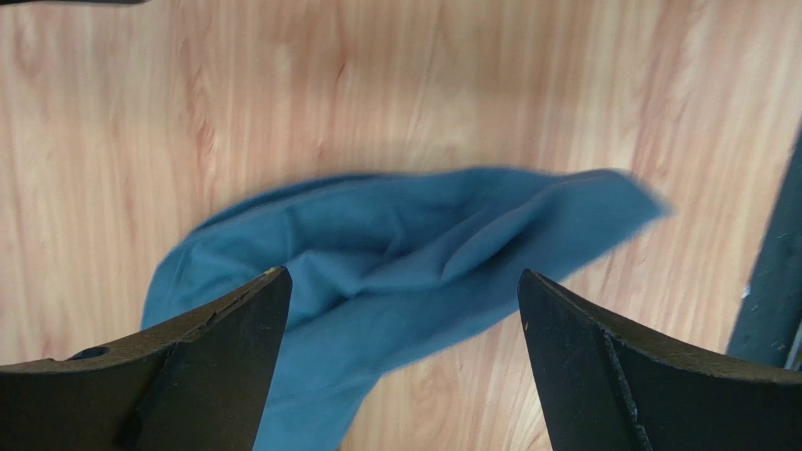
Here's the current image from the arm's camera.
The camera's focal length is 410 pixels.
The Euclidean distance from the gripper fingertips to the cloth located at (x=405, y=249) is 4.6 inches.
